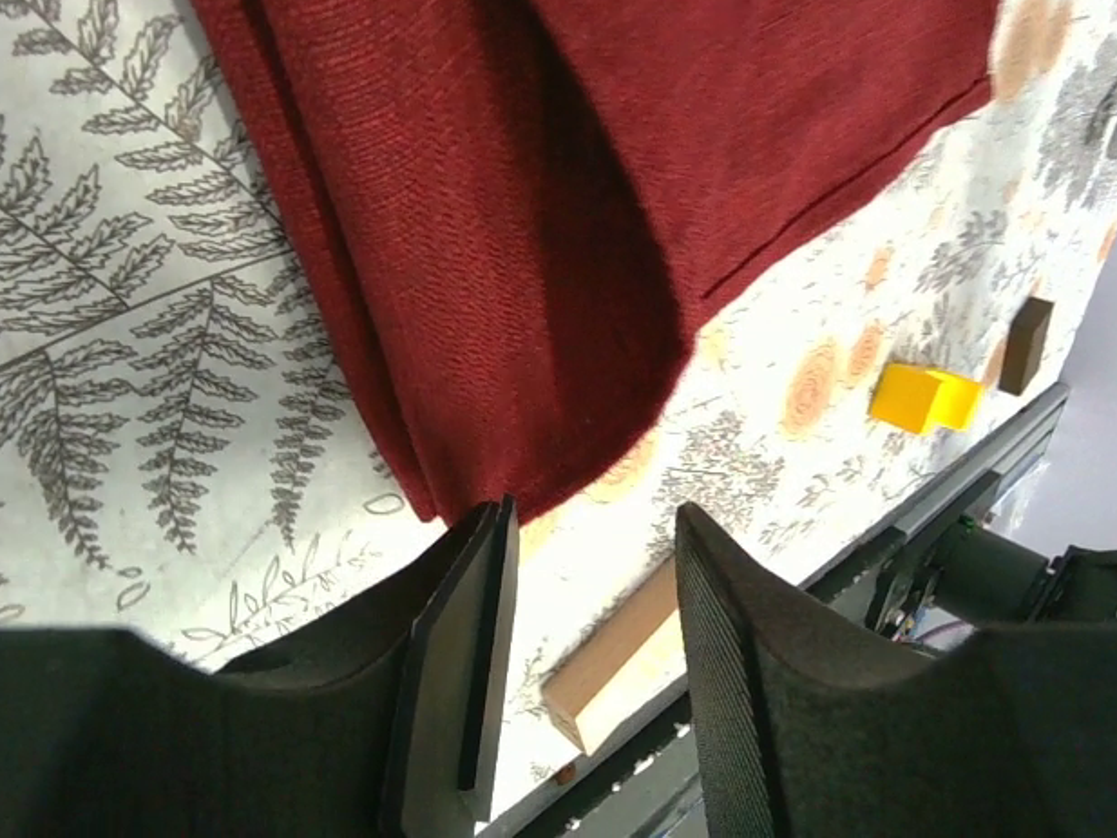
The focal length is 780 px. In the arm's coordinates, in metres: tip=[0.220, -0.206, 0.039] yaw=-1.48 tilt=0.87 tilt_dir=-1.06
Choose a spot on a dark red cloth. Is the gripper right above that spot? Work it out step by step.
Dark red cloth: at (556, 142)
Going straight down, the gripper lands at: (503, 458)
Gap right in the picture ≈ 0.017 m
Gap up in the picture ≈ 0.062 m
Picture right, in the arm's axes = (cos(yaw), sin(yaw)) = (cos(-1.48), sin(-1.48)) = (0.091, -0.996)
Picture up, in the arm's axes = (-sin(yaw), cos(yaw)) = (0.996, 0.091)
Move = gap right * picture right + gap up * picture up = 0.017 * (0.091, -0.996) + 0.062 * (0.996, 0.091) = (0.063, -0.011) m
Goal = tip + move = (0.220, -0.206) + (0.063, -0.011) = (0.283, -0.217) m
Distance to move = sqrt(0.063^2 + (-0.011)^2) = 0.064 m
Lined up (within 0.02 m)? 0.064 >= 0.02, so no
